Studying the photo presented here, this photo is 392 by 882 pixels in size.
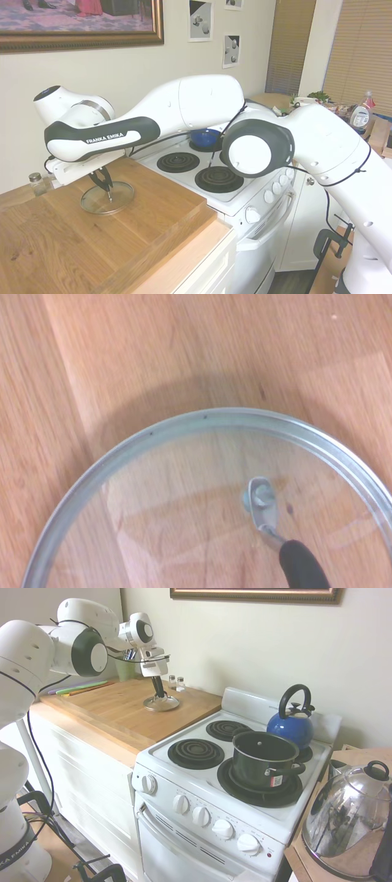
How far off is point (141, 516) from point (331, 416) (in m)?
0.104

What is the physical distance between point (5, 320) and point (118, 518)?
9.1 cm

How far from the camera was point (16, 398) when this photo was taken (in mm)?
172

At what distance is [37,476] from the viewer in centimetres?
16.9

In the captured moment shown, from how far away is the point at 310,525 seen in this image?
19.8 centimetres

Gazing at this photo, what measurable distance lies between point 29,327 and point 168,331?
0.057 meters

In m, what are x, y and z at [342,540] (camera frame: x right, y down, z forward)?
(0.068, 0.046, 0.200)

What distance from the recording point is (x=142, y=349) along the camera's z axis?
18.9 centimetres

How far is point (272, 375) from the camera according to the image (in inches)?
8.07

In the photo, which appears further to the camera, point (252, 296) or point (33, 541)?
point (252, 296)

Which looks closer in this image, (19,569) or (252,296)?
(19,569)

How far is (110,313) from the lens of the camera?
0.616 ft

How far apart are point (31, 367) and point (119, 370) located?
35mm

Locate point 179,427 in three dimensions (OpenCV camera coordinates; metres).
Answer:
(-0.007, -0.006, 0.185)

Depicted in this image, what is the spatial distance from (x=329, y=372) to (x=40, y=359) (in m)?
0.134

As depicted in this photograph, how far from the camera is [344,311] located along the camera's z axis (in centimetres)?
22.2

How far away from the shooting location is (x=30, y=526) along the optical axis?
0.545ft

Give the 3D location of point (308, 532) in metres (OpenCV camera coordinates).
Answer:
(0.052, 0.042, 0.197)

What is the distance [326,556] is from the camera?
19.7cm

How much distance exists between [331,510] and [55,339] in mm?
143
